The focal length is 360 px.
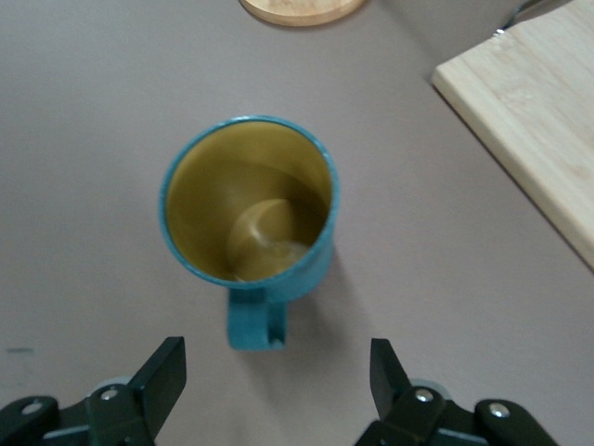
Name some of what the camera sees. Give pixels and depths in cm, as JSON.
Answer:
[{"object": "handle", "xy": [255, 321], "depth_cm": 15.7}]

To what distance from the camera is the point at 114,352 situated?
0.241 meters

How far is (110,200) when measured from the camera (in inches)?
10.95

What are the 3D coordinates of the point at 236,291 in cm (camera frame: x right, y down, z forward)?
(-2.8, 2.9, 16.0)

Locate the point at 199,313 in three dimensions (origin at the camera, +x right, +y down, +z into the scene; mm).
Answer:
(-69, 59, 245)

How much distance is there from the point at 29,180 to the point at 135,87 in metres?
0.116

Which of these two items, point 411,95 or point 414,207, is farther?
point 411,95

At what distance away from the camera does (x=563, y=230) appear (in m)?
0.237

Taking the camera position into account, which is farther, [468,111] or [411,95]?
[411,95]

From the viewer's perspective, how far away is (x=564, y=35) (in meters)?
0.271

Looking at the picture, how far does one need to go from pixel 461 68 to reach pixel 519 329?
0.191m

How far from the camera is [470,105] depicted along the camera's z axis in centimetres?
26.1

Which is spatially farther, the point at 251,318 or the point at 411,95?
the point at 411,95

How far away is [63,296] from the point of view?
256 millimetres

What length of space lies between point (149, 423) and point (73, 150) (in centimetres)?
26.2

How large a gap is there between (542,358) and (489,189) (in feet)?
0.375

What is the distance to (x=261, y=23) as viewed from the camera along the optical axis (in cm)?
32.3

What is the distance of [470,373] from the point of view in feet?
0.718
